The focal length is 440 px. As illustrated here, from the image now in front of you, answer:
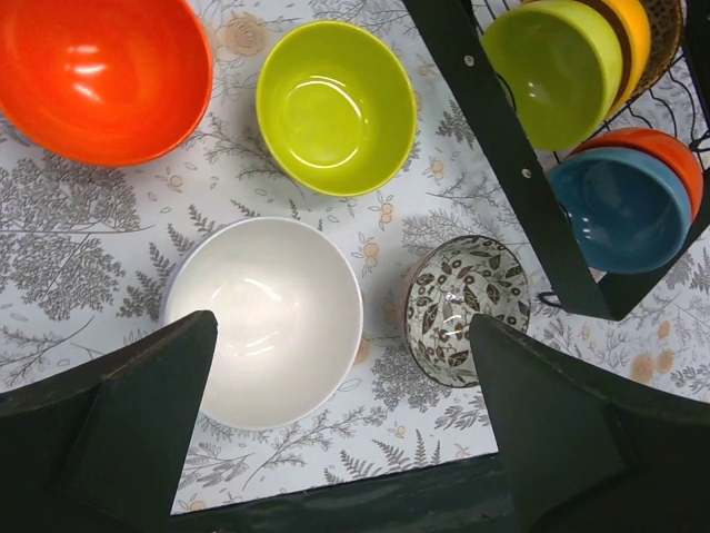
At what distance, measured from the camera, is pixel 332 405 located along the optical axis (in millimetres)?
355

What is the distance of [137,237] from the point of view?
29.0cm

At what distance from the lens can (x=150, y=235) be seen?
11.53 inches

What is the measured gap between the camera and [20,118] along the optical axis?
218 mm

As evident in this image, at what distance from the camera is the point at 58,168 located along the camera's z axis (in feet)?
0.88

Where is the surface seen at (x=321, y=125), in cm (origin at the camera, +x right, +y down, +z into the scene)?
(-2.5, -10.5, 32.4)

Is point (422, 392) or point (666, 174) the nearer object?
point (666, 174)

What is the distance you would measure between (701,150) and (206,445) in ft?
1.91

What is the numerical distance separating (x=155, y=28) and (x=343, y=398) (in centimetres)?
29.0

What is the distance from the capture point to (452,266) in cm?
37.0

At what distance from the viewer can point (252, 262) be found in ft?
0.92

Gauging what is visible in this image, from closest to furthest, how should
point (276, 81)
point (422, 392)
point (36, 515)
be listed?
point (36, 515)
point (276, 81)
point (422, 392)

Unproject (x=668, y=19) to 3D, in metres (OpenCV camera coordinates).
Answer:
(0.218, -0.172, 0.307)

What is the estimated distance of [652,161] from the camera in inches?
12.69

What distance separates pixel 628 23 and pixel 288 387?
322mm

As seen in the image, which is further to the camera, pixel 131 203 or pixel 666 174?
pixel 666 174

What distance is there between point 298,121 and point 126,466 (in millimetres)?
270

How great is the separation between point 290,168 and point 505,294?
203 millimetres

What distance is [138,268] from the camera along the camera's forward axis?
11.46 inches

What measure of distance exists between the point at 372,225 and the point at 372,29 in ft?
0.51

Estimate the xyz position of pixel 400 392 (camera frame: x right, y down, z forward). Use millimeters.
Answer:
(39, 109, 378)

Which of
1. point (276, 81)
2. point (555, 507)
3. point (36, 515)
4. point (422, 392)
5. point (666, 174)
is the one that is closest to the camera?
point (36, 515)

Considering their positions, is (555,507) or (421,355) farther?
(421,355)
